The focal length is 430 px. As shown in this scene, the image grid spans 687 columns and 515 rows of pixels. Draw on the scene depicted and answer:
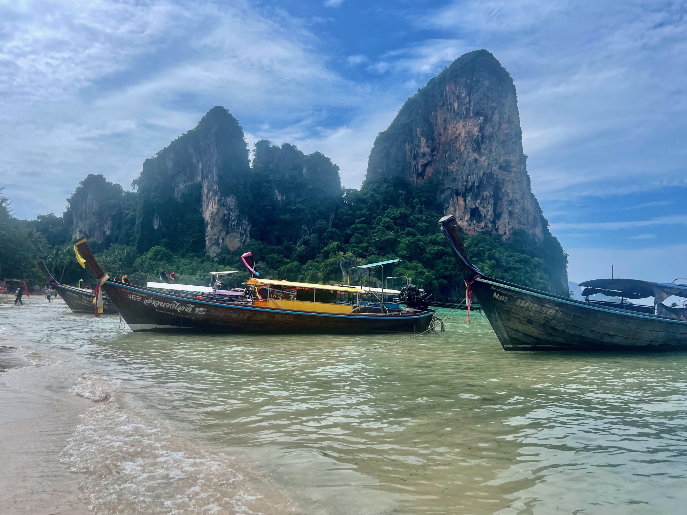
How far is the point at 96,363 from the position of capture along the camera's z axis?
735cm

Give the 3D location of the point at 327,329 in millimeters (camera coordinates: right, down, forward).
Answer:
(-512, 2334, 13864)

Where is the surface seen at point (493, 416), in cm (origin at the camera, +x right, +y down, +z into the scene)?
(162, 172, 459)

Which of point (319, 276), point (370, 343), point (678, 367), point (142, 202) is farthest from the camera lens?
point (142, 202)

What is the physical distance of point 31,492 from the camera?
2.58m

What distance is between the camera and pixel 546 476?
3.11 meters

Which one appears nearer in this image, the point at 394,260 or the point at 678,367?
the point at 678,367

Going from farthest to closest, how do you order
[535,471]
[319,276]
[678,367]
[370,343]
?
[319,276] → [370,343] → [678,367] → [535,471]

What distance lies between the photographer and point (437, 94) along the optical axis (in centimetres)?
7920

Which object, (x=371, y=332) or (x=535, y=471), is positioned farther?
(x=371, y=332)

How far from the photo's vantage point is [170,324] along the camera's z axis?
1252cm

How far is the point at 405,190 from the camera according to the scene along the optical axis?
3054 inches

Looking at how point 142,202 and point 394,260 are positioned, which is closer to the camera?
point 394,260

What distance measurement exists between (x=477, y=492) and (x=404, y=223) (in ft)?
213

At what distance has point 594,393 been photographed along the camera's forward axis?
584 centimetres

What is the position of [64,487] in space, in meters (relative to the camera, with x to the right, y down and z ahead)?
(-1.72, 1.42, 2.67)

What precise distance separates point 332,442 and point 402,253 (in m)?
49.1

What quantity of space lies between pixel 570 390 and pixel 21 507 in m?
6.17

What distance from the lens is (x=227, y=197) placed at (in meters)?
65.6

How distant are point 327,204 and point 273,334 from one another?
59.3 metres

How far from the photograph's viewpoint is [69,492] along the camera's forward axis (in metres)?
2.61

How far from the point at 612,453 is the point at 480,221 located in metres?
70.7

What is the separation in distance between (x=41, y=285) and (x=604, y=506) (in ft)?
169
